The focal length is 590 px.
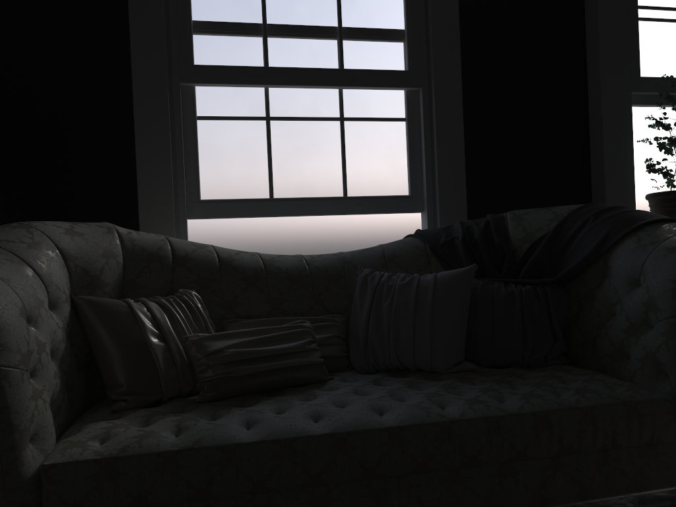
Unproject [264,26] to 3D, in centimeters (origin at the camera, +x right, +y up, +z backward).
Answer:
(-41, 132, -323)

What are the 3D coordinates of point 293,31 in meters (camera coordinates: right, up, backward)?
(-0.25, 1.31, -3.27)

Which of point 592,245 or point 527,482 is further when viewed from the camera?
point 592,245

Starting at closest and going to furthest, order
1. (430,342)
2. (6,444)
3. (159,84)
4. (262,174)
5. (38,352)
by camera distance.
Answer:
(6,444) → (38,352) → (430,342) → (159,84) → (262,174)

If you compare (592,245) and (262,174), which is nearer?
(592,245)

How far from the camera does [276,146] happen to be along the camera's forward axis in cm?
331

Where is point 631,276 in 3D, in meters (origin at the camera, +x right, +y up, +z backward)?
(1.13, -0.05, -2.25)

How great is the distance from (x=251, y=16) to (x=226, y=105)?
19.8 inches

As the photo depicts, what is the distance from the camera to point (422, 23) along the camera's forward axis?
341 cm

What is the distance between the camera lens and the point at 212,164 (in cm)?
323

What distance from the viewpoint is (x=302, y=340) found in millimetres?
2297

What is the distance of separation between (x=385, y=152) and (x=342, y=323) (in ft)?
4.26

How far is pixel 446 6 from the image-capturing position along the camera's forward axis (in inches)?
134

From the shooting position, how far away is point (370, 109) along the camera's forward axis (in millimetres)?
3426

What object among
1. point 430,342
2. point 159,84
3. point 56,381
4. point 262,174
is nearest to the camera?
point 56,381

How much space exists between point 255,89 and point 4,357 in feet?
7.08

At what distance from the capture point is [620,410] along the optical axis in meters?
1.92

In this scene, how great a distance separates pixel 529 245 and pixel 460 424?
3.83 ft

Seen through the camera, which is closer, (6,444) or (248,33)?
(6,444)

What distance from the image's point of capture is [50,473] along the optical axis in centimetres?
157

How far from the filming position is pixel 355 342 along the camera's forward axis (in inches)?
100

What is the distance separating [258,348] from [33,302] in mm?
752

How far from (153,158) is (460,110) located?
5.77 feet
